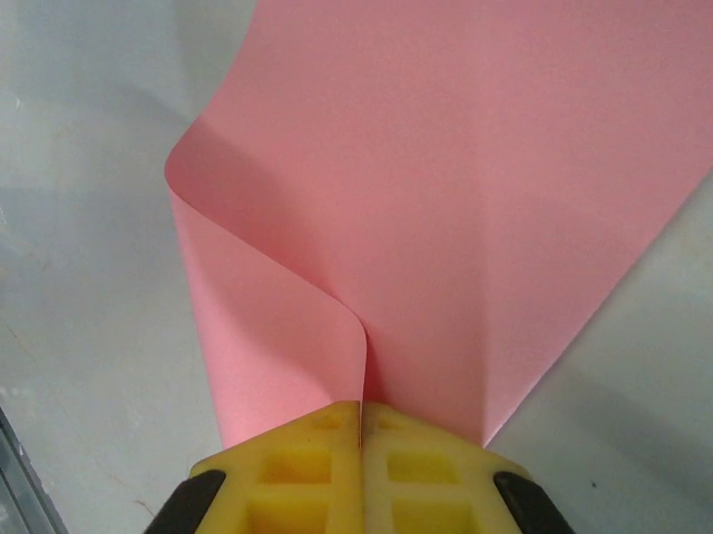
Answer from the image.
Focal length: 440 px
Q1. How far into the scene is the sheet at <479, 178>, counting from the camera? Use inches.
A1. about 3 in

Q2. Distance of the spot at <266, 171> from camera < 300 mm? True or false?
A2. true

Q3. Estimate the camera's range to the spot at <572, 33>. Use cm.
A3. about 7 cm

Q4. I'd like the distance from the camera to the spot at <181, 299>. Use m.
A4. about 0.13 m

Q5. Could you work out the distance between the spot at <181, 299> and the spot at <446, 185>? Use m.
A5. about 0.09 m

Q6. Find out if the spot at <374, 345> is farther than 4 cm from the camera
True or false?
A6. true

